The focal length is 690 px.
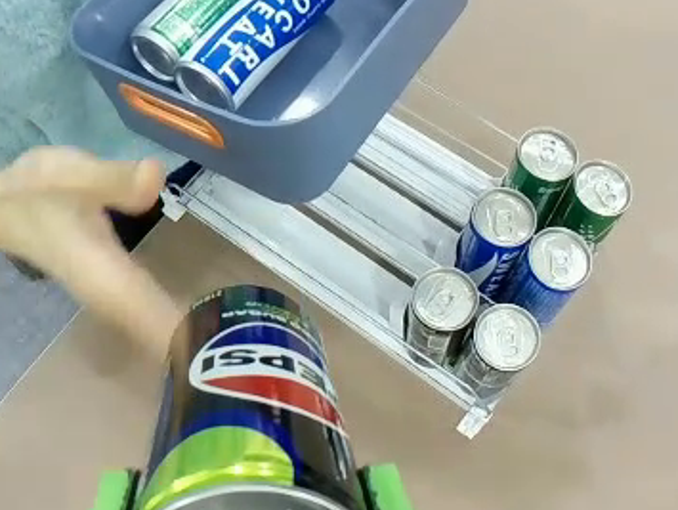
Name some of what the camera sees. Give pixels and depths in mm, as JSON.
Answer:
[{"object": "can", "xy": [247, 419], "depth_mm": 129}]

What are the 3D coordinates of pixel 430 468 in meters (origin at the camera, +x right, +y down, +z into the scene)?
(0.085, 0.188, 0.590)

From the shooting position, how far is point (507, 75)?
2.474 ft

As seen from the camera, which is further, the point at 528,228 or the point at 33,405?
the point at 33,405

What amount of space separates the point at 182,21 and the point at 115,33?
0.165 ft

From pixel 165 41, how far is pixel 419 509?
1.429 ft

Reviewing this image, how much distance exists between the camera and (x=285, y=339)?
17.0 centimetres

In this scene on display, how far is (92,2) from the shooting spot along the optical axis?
17.10 inches

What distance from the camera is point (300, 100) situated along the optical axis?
495 millimetres

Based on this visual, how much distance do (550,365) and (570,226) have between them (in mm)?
139

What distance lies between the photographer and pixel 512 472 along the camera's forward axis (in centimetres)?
58.7

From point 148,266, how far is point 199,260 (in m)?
0.053

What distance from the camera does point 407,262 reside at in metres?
0.662

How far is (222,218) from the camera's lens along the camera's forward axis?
2.241ft

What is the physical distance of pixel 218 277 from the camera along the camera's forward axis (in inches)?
26.11

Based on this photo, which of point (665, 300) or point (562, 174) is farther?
point (665, 300)

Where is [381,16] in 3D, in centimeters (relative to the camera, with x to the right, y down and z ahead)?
(3.6, -18.8, 52.2)
